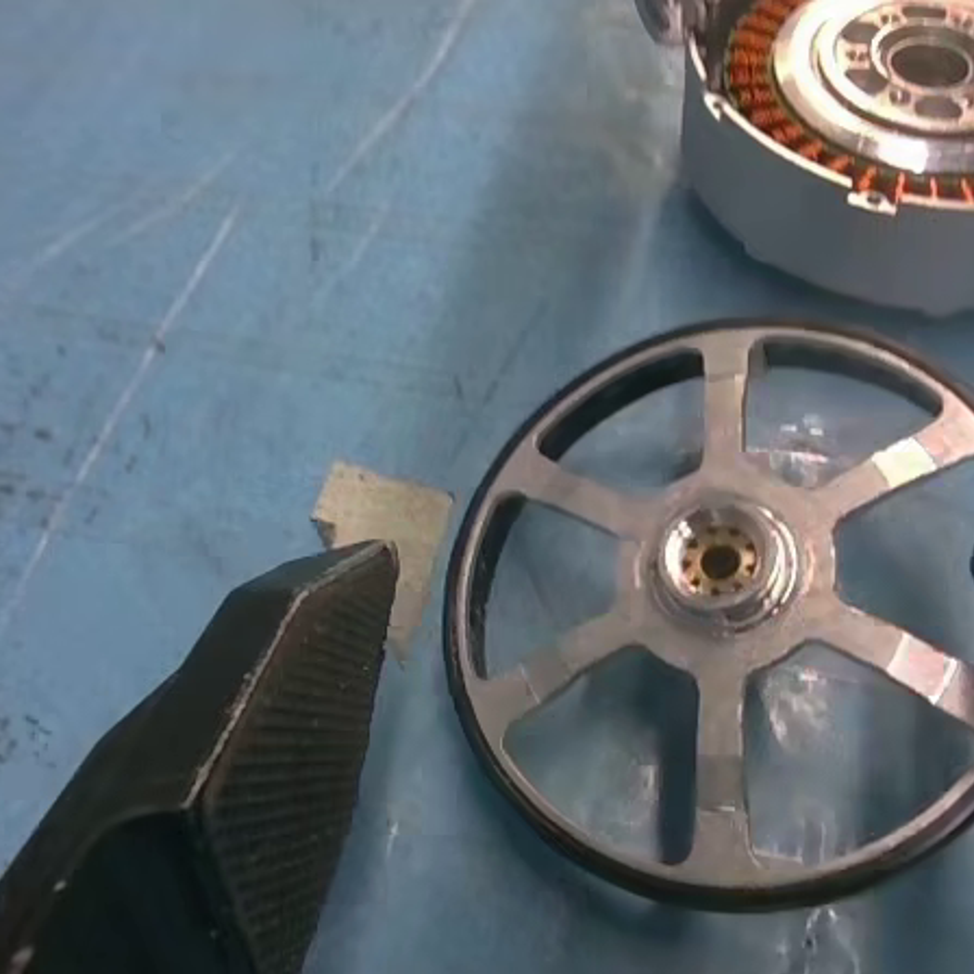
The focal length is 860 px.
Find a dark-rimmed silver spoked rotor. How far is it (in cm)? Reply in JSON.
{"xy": [722, 559], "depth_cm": 11.3}
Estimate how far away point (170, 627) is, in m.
0.142
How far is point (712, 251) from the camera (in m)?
0.175
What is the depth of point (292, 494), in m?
0.152
